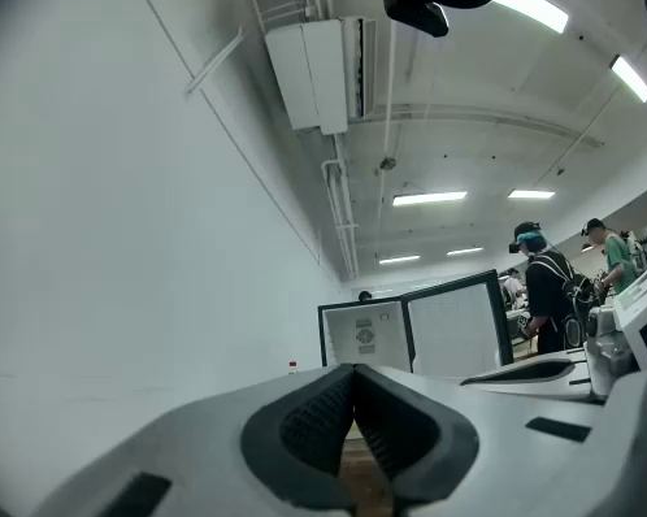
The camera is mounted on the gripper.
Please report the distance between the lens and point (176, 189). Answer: Approximately 0.6 m
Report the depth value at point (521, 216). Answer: Approximately 3.3 m
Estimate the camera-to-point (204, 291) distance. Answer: Approximately 0.7 m
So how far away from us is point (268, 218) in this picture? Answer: Approximately 1.4 m
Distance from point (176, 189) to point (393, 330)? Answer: Approximately 1.2 m
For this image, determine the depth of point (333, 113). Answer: Approximately 1.4 m
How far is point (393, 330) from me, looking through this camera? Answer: Approximately 1.0 m
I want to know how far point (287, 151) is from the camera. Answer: Approximately 1.9 m
